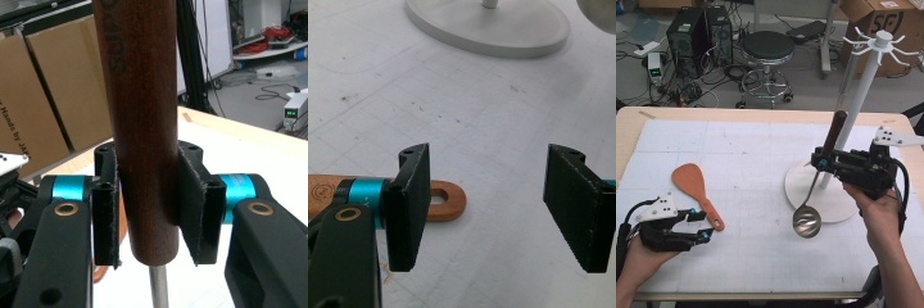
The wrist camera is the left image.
### Estimate the distance from the camera to pixel 142,68. Answer in cm. Use a full sentence.
The z-distance from the camera to pixel 142,68 is 7.0 cm.

### Say the depth of the dark wooden handle at pixel 136,96. Answer in cm. Use a full sentence.
The range from the camera to the dark wooden handle at pixel 136,96 is 7.4 cm.

### between pixel 245,16 and pixel 26,176 which is further from camera
Use a full sentence.
Between pixel 245,16 and pixel 26,176, the more distant from the lens is pixel 245,16.

### How far back from the lens is pixel 263,18? Answer in cm. Use a full sentence.
Pixel 263,18 lies at roughly 290.0 cm from the camera.

### What's the length of the vector from pixel 271,114 to the dark wooden handle at pixel 136,96? Answer in cm. Use a full sentence.
The 3D distance between pixel 271,114 and the dark wooden handle at pixel 136,96 comes to 215.0 cm.

### From where this photo was taken, how far away is pixel 162,212? Answer in cm. Use a full sentence.
From where the picture was taken, pixel 162,212 is about 9.2 cm away.

